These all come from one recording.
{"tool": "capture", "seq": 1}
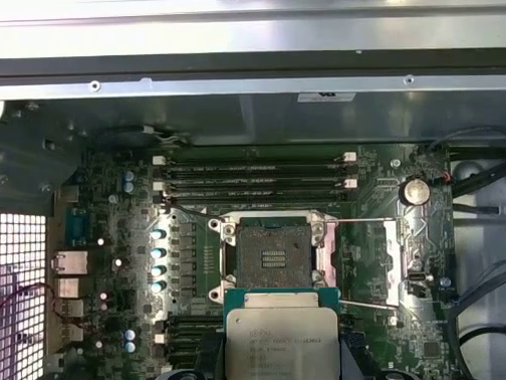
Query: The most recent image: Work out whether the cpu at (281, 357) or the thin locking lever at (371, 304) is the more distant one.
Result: the thin locking lever
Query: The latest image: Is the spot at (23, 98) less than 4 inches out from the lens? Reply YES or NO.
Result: NO
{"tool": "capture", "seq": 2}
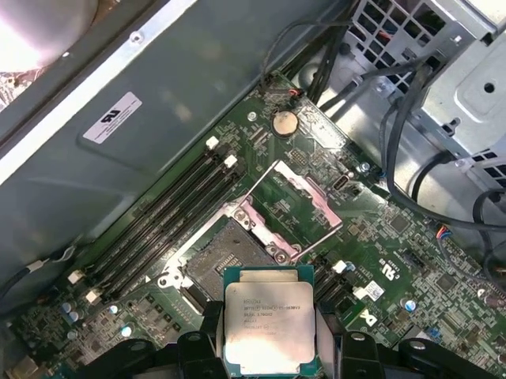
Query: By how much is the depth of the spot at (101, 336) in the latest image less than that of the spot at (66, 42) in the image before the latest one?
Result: 3.8 inches
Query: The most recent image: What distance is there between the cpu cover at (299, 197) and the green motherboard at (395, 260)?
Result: 3.6 inches
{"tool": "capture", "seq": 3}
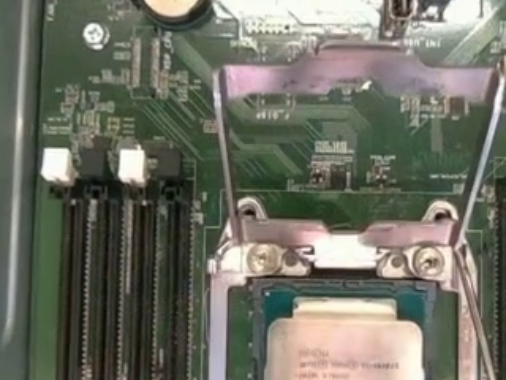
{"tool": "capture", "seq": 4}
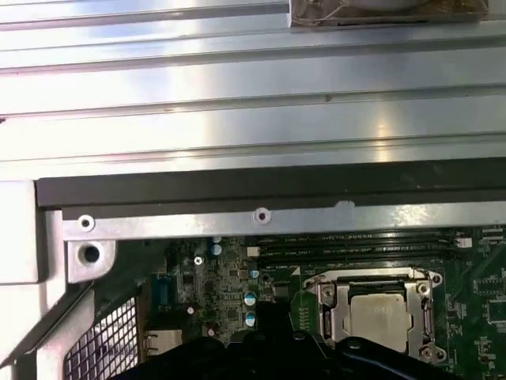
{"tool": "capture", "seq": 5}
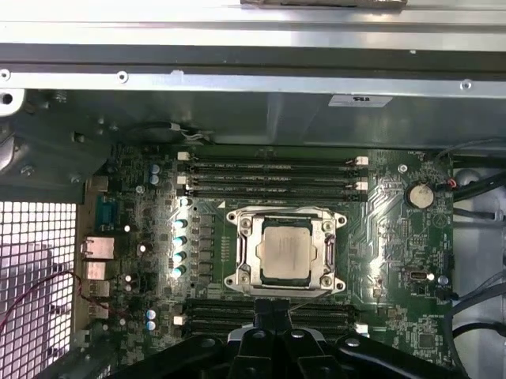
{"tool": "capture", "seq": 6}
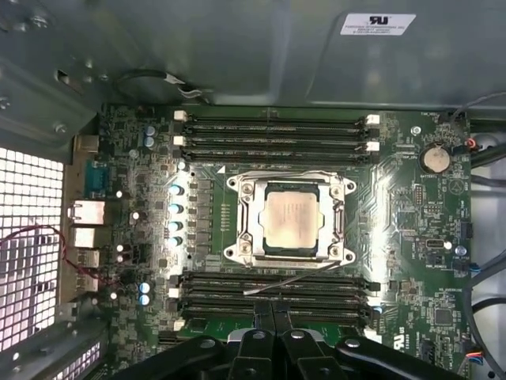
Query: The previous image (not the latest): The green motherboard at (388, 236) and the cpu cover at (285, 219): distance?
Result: 3.5 inches
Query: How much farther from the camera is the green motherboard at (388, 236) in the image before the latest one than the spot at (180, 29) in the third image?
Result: 3.2 inches
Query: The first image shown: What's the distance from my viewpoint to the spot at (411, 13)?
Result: 13.5 inches
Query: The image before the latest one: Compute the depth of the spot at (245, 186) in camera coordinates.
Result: 10.7 inches
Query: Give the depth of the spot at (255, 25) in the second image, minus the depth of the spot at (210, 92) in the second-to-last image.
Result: 2.1 inches
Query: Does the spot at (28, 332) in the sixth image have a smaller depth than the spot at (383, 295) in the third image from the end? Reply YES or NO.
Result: YES
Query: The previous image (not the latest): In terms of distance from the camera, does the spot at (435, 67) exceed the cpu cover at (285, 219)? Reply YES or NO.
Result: NO
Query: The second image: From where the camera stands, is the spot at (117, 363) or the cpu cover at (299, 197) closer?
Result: the spot at (117, 363)
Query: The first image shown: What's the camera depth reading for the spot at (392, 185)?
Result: 12.5 inches
